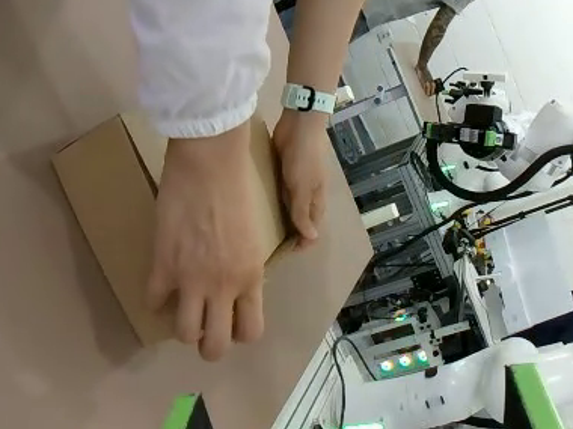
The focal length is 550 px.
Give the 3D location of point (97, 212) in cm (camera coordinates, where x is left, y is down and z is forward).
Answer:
(15.5, -0.2, 43.0)

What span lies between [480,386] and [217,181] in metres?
0.73

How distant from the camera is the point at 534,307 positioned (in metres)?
2.49

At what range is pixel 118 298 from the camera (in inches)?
17.70

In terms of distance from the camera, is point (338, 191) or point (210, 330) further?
point (338, 191)

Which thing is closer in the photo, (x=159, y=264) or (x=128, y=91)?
(x=159, y=264)

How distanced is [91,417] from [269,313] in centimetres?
31.5

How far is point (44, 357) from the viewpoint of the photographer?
361mm

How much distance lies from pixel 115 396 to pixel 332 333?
0.76 m

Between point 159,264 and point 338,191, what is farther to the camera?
point 338,191

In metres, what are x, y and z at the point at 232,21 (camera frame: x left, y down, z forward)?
(0.036, -0.122, 0.332)

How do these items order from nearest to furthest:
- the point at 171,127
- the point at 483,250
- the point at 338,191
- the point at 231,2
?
the point at 231,2
the point at 171,127
the point at 338,191
the point at 483,250

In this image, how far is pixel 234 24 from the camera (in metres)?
0.33

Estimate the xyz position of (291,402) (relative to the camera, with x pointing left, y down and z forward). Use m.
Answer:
(-0.005, 0.320, 0.891)

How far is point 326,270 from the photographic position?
86.0 cm

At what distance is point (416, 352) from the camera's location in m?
2.85

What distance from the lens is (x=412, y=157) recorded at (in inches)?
105.32

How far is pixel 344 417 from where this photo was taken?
98.4cm

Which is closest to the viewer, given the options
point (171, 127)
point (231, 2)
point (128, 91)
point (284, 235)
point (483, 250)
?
point (231, 2)

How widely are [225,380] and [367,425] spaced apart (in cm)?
51.3

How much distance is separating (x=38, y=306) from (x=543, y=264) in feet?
8.63

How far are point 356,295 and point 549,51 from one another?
2.45 metres

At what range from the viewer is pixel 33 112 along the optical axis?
0.42 meters
